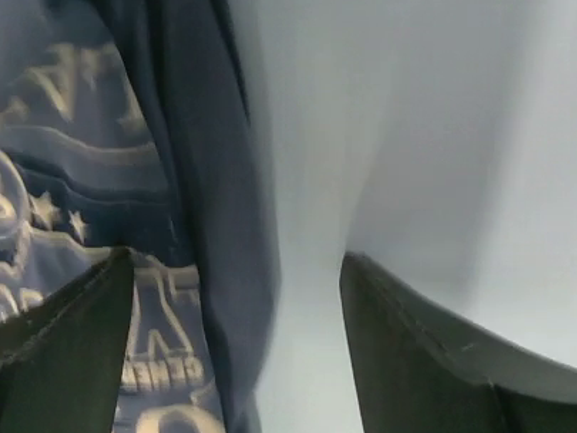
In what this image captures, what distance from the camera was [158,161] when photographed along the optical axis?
0.15m

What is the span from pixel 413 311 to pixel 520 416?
47 millimetres

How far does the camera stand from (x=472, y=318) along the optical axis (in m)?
0.16

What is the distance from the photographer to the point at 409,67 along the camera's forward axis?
0.475ft

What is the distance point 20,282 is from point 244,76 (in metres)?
0.09

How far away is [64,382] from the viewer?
95 millimetres

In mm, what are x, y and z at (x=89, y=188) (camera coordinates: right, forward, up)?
(-56, 150, 8)

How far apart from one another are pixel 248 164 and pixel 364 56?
0.134 feet

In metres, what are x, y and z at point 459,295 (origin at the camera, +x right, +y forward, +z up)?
(0.048, 0.162, -0.022)

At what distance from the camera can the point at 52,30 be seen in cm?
13.7

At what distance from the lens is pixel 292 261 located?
0.556 ft

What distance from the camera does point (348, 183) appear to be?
6.22 inches

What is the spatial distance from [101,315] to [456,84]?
0.10 meters

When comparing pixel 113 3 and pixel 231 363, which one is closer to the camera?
pixel 113 3

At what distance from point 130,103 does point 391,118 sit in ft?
0.23

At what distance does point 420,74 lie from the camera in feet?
0.47

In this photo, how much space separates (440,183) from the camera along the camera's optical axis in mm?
153

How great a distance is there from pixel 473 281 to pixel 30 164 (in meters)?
0.13

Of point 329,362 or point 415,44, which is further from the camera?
point 329,362

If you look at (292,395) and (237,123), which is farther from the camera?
(292,395)

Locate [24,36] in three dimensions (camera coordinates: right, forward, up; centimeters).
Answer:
(-6.9, 13.8, 4.7)
